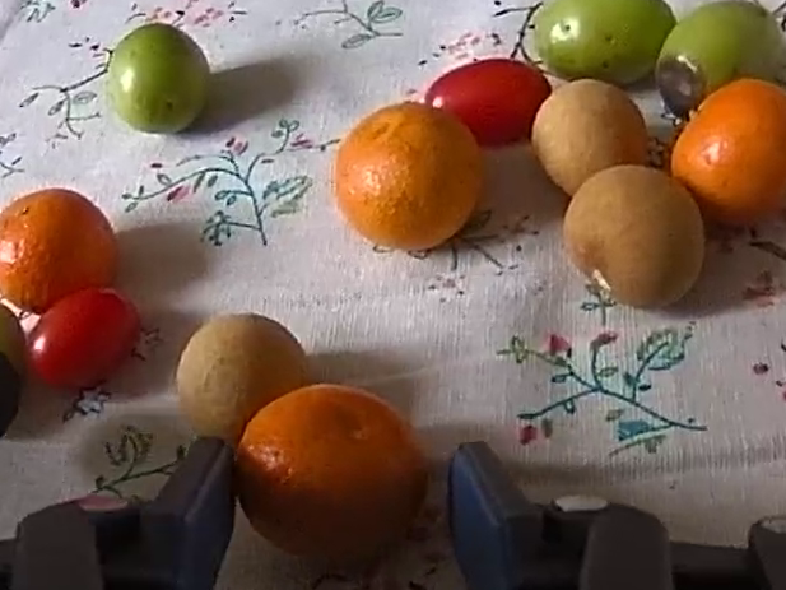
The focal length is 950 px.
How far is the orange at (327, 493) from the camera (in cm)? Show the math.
True span ≈ 2.9 cm
Endpoints: (316, 559), (345, 387)
Span in the image = sqrt((345 - 316)^2 + (559 - 387)^2) = 174 px
Depth = focal length * true span / span in the image = 950 * 2.9 / 174 = 15.8 cm
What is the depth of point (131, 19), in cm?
31.6
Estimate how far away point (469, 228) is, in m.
0.216
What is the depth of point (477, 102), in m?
0.224
